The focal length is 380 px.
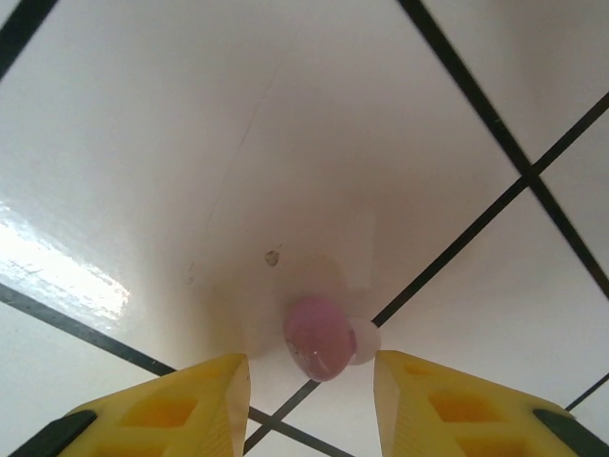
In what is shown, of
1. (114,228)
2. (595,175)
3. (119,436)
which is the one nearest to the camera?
(119,436)

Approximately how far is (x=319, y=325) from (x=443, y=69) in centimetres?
6.3

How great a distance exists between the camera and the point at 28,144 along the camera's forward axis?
69 millimetres

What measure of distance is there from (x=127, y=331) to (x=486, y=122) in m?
0.10

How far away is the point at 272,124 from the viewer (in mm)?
78

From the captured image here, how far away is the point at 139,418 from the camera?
6.7cm

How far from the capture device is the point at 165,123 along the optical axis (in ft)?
0.24

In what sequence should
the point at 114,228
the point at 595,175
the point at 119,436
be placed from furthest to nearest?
the point at 595,175
the point at 114,228
the point at 119,436

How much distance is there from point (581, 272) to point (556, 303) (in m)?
0.01

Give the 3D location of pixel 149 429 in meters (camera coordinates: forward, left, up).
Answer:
(0.058, 0.024, -0.031)

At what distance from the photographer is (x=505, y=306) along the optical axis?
115mm

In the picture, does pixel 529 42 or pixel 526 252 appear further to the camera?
pixel 526 252

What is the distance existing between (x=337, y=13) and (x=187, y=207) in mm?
49

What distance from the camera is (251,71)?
0.07 metres

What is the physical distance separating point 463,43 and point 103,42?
7.0cm

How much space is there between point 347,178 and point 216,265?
0.118 ft

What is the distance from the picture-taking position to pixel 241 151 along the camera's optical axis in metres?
0.08

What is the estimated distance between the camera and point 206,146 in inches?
3.02

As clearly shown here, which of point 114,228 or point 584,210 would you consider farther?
point 584,210

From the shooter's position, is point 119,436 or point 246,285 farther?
point 246,285

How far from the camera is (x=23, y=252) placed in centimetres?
7.7

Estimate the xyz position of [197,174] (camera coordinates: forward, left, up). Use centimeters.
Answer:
(7.8, 2.2, 1.1)

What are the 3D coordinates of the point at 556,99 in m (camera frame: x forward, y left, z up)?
(0.090, -0.060, 0.031)
